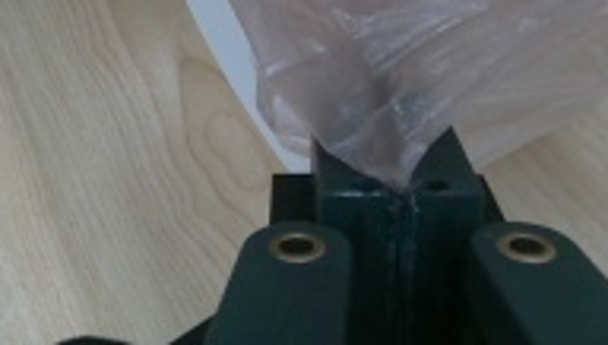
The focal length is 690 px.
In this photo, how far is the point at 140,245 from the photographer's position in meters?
0.170

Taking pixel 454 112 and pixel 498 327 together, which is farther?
pixel 454 112

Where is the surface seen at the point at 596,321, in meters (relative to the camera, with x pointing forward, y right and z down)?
(0.062, 0.026, 0.013)

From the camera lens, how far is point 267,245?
2.96 inches

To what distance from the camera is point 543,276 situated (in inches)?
2.70

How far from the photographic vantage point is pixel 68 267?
0.168m

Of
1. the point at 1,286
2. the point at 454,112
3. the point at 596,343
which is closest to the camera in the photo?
the point at 596,343

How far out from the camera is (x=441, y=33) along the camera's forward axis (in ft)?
0.308

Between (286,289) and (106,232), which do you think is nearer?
(286,289)

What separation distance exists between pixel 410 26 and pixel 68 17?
0.441 ft

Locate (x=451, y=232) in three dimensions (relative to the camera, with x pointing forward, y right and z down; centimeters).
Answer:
(8.2, 1.7, 0.7)

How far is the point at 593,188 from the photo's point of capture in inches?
7.01

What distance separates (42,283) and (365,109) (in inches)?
4.16

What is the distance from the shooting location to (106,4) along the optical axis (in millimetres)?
198

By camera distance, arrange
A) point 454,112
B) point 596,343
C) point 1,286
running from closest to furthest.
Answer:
point 596,343
point 454,112
point 1,286

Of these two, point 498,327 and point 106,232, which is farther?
point 106,232

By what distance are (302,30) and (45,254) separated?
10.2 centimetres

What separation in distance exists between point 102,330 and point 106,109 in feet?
0.191

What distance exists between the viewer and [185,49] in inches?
7.59

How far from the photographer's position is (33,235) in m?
0.171

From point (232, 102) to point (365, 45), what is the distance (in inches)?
3.71

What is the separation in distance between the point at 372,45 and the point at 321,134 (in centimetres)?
1.4

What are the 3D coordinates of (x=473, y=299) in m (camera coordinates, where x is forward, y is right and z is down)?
(0.073, 0.018, 0.013)
